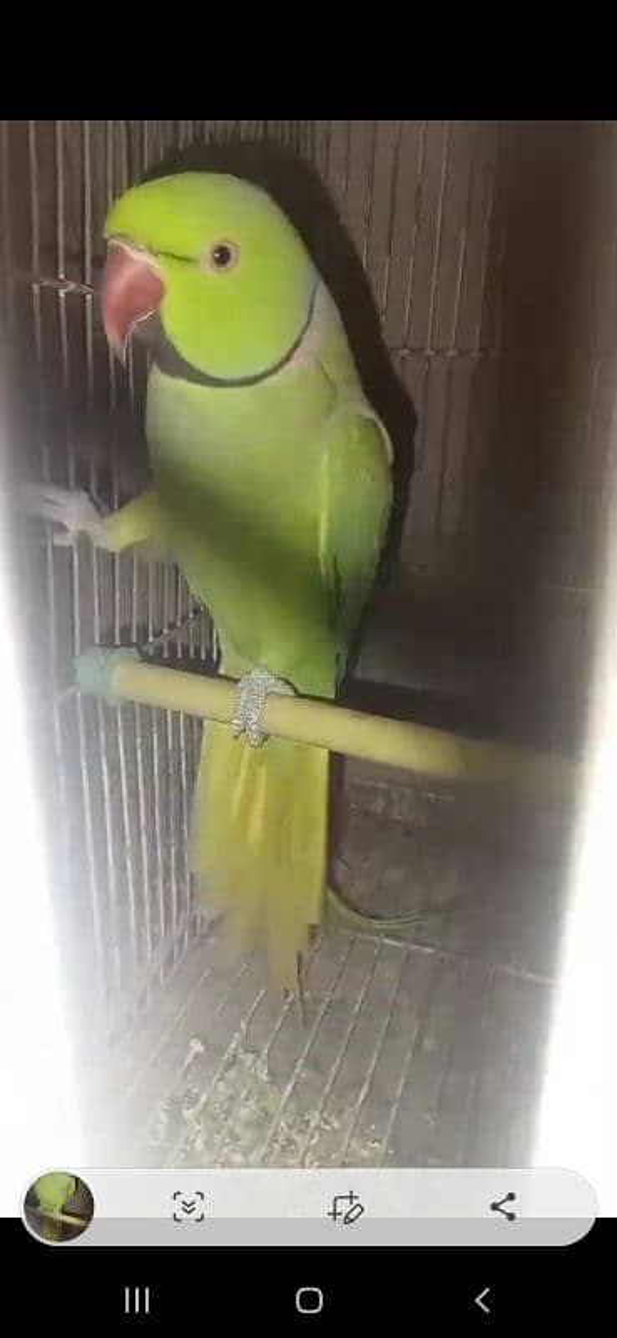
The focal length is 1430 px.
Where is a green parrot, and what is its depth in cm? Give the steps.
Pixel: (251, 514)
Edges: (211, 173), (291, 989)
Apparent size = sqrt((291 - 211)^2 + (989 - 173)^2) = 820 px
Physical size ≈ 28.0 cm
Depth = focal length * physical size / apparent size = 1430 * 28.0 / 820 = 48.8 cm
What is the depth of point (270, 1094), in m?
0.555
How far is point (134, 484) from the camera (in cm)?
47.6
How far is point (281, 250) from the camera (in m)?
0.457
